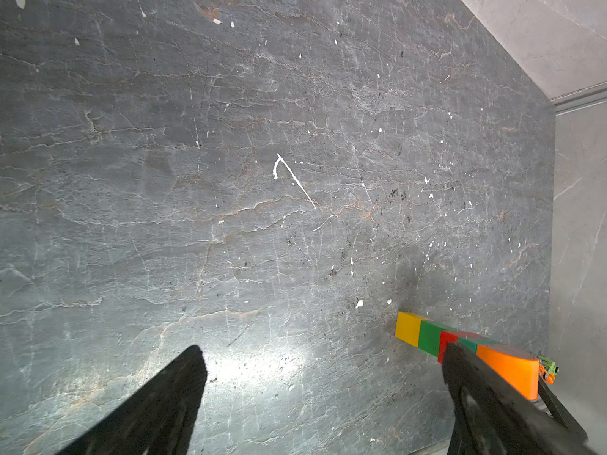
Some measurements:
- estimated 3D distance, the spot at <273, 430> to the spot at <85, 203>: 255 mm
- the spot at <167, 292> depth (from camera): 227 mm
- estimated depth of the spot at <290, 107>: 275 mm
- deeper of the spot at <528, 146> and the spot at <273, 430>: the spot at <528, 146>
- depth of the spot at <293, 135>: 277 mm
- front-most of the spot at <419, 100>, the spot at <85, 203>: the spot at <85, 203>
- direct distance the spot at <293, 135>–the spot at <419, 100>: 227 mm
